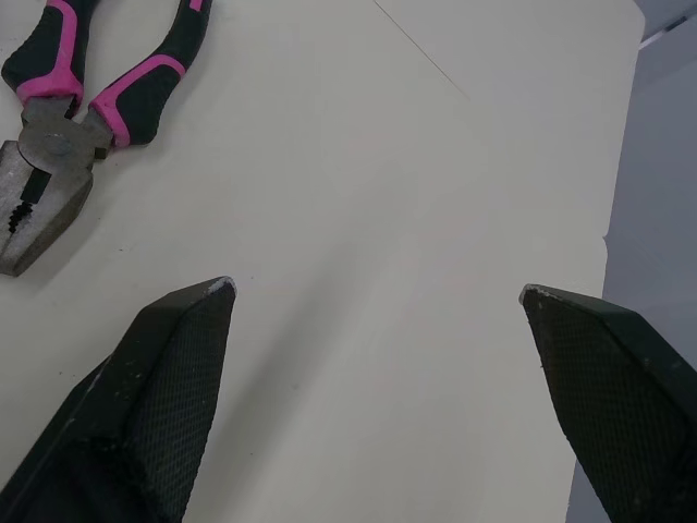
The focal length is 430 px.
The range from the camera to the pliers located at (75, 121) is 15.1 cm.
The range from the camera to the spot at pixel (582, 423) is 7.7 cm.
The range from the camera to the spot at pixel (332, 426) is 16.8 cm.
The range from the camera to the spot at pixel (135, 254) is 14.7 cm.
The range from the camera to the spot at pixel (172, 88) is 16.9 cm.
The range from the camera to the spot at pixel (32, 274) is 13.0 cm.
